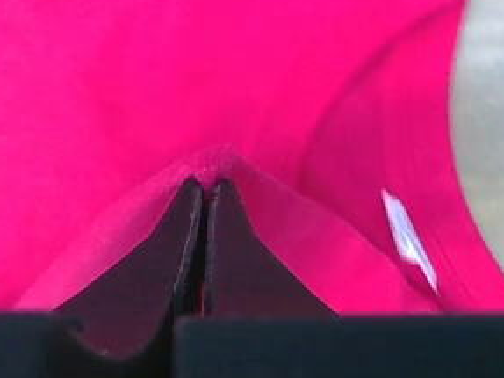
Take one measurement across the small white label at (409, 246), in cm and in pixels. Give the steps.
Real size ≈ 3.7 cm
Endpoints: (381, 190), (425, 277)
Size in pixels = √((425 - 381)² + (277 - 190)²) = 97 px
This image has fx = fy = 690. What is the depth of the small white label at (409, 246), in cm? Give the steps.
Distance from the camera = focal length · real size / size in pixels = 690 · 3.7 / 97 = 26.3 cm
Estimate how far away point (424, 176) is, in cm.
27.2
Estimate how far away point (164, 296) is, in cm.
8.6
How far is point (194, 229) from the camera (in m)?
0.114
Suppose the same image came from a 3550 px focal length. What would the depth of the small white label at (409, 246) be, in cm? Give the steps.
Distance from the camera = focal length · real size / size in pixels = 3550 · 3.7 / 97 = 135.4 cm
